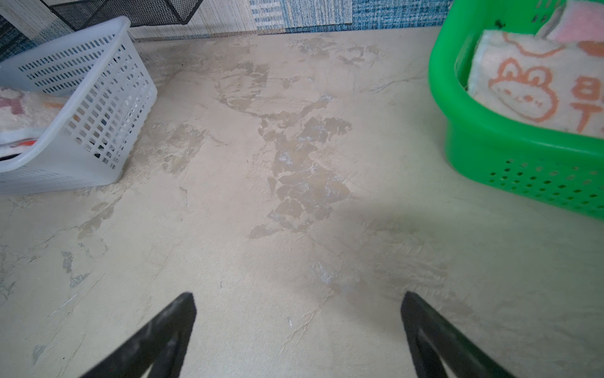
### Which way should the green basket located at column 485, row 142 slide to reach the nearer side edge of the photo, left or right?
right

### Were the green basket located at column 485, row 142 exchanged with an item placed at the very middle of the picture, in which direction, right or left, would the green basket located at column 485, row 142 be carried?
left

